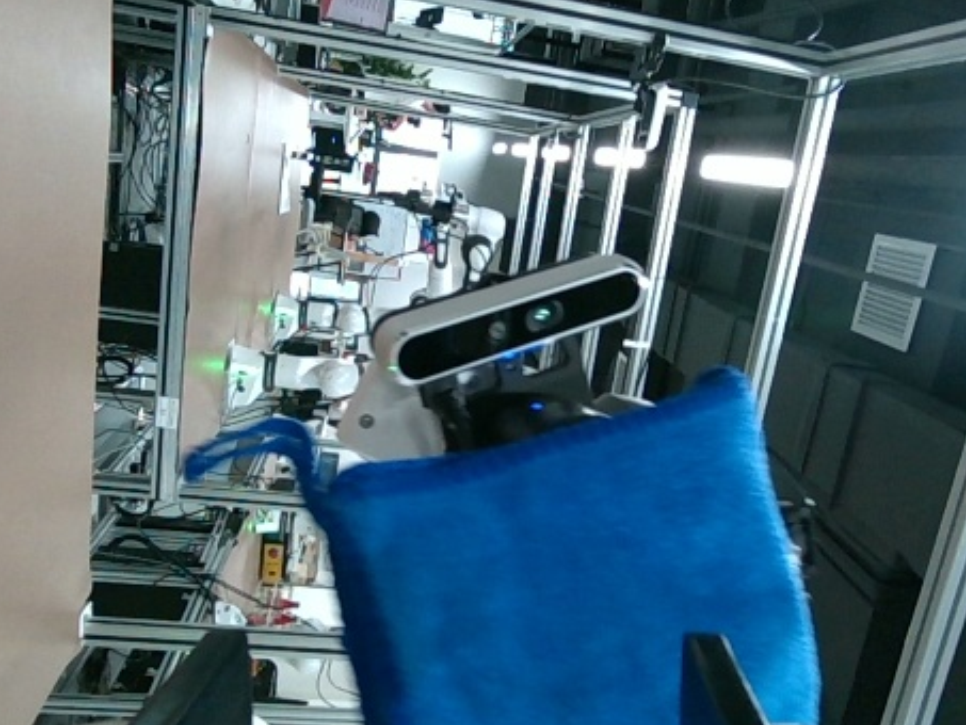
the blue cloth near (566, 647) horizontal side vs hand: Right
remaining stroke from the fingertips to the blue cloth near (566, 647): 3.3 cm
